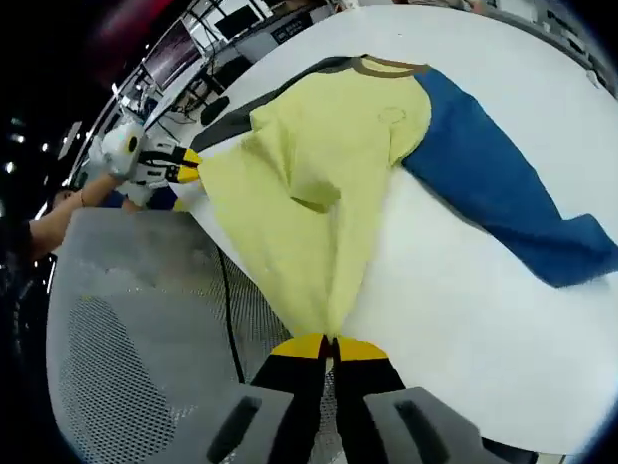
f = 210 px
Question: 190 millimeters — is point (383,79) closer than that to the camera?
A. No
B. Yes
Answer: A

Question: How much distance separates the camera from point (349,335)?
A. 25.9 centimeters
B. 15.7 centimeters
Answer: B

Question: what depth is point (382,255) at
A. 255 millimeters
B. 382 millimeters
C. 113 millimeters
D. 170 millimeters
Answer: D

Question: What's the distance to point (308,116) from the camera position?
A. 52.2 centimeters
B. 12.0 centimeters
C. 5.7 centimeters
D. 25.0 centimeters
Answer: D

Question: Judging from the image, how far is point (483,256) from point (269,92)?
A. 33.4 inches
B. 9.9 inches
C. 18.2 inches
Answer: C

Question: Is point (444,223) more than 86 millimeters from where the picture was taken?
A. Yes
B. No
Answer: A

